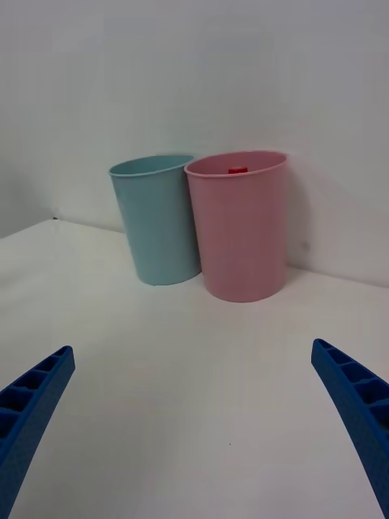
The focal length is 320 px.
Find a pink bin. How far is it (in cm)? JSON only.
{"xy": [241, 231], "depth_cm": 48.0}
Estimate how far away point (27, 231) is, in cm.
101.2
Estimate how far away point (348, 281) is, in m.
0.553
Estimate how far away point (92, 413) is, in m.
0.390
